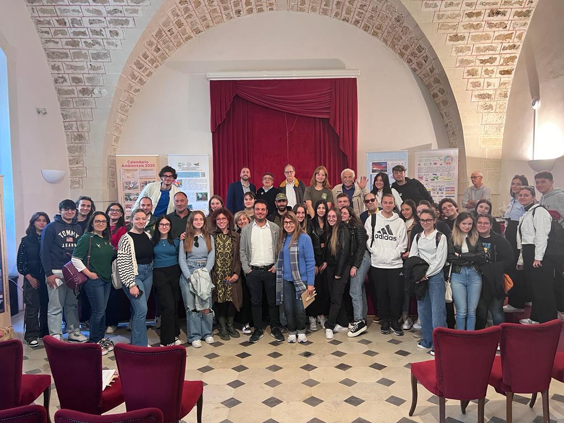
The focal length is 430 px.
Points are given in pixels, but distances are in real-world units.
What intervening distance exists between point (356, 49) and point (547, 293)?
18.3 feet

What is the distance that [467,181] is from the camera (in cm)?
785

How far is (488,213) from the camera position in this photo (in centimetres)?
477

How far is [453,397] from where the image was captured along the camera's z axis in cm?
281

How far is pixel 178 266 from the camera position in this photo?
187 inches

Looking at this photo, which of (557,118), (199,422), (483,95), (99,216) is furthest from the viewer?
(483,95)

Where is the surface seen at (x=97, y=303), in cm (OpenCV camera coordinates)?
(-195, 97, 456)

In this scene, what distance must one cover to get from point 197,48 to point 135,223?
5.12m

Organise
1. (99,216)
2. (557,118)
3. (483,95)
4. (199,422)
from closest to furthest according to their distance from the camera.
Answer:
(199,422) → (99,216) → (557,118) → (483,95)

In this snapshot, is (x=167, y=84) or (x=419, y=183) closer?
(x=419, y=183)

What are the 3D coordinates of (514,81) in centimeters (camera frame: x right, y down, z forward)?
(396, -221, 737)

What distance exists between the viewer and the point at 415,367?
318 centimetres

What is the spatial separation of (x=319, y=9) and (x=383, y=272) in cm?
552

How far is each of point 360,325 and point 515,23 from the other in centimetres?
548

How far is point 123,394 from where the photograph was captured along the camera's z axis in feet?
9.05

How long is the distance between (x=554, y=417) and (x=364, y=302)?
2229mm

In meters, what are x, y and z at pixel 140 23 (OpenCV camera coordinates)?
(-2.30, -3.05, 7.04)

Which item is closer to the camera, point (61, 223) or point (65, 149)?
point (61, 223)

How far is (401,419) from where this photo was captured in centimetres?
321

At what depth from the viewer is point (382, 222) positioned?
16.2 ft

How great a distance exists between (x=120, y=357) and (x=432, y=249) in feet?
10.2

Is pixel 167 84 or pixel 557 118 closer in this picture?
pixel 557 118

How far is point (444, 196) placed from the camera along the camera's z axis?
7.97m
